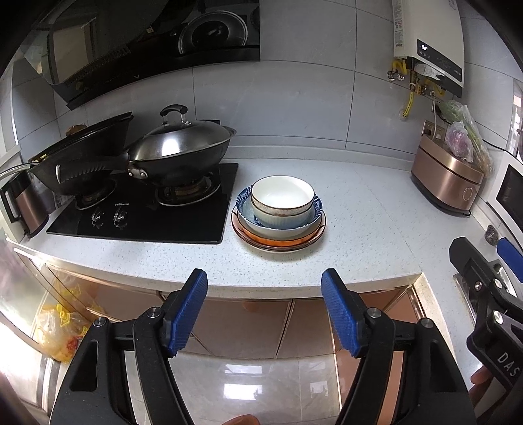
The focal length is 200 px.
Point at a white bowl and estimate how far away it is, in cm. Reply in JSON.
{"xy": [277, 195], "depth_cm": 37.1}
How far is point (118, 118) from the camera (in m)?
0.478
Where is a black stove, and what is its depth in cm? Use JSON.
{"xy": [133, 213], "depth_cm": 49.2}
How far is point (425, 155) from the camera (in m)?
0.559
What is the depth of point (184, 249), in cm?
40.4
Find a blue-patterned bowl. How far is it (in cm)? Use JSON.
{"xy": [247, 219], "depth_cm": 38.4}
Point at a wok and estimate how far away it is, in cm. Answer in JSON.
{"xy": [173, 154], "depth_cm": 37.4}
